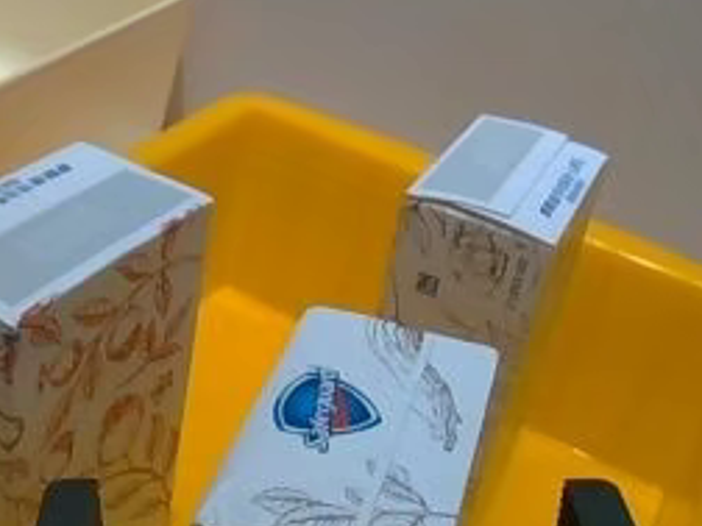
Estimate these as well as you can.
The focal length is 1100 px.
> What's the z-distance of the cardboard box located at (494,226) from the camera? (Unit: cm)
23.5
